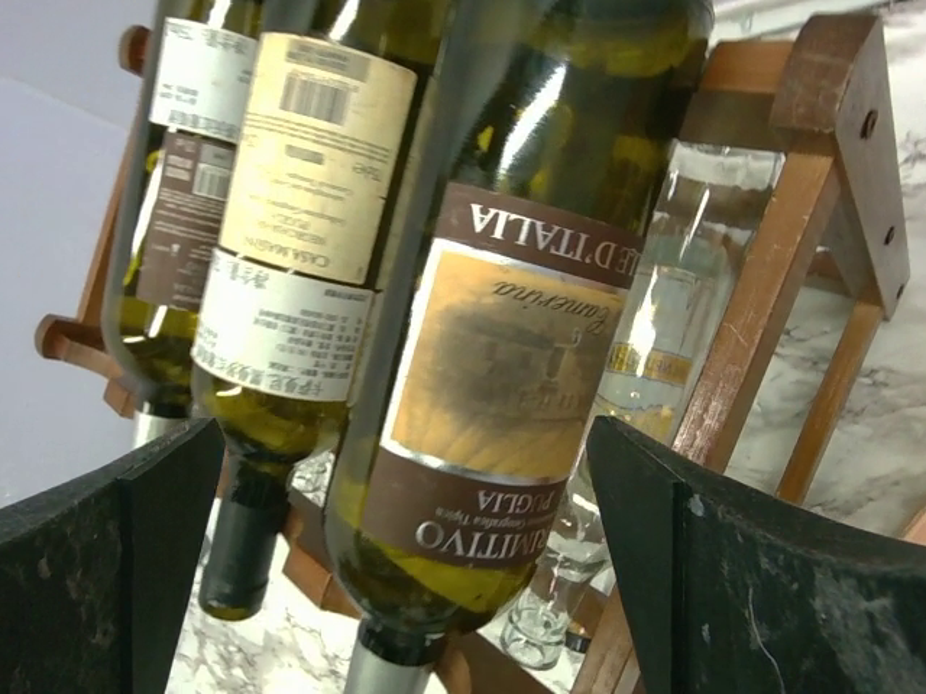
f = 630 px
Q1. Which direction, right or left in the image, do you nudge the wine bottle at [342, 73] to move it nearer the labelled bottle at [197, 75]?
A1. left

Q2. If the arm carries something sideways from the wine bottle at [342, 73] to the labelled bottle at [197, 75], which direction does it move across the picture, left or right?
A2. left

